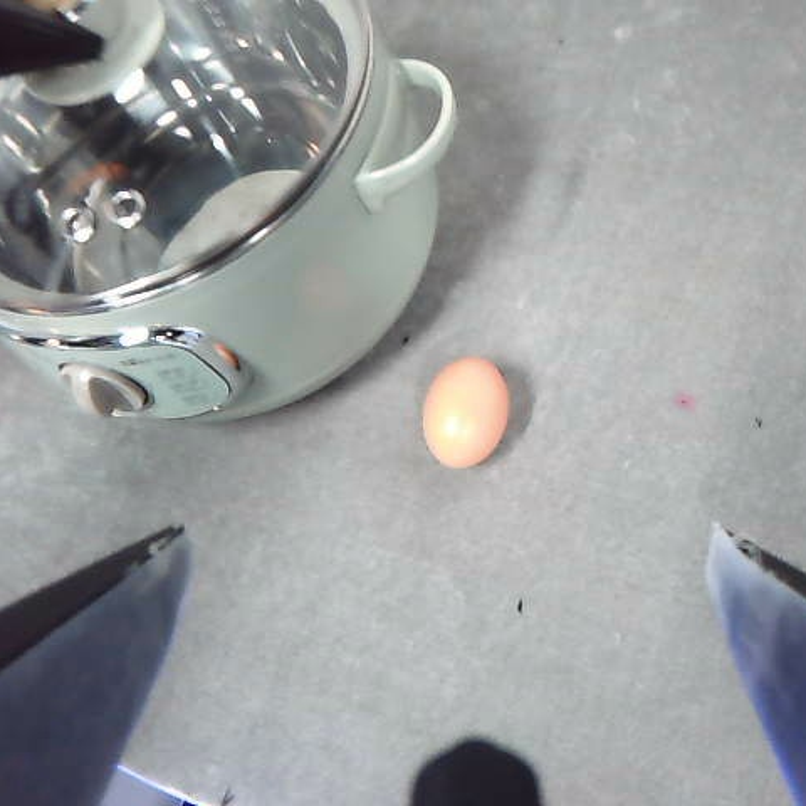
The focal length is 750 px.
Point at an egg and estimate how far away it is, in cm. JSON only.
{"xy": [465, 407], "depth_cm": 37.0}
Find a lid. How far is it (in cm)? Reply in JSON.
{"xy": [86, 185], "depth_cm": 43.1}
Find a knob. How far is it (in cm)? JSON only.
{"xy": [104, 393], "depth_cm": 35.2}
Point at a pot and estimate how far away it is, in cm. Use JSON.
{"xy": [187, 219], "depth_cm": 47.2}
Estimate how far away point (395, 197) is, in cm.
36.3
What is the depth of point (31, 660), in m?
0.085
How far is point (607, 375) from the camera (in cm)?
40.1
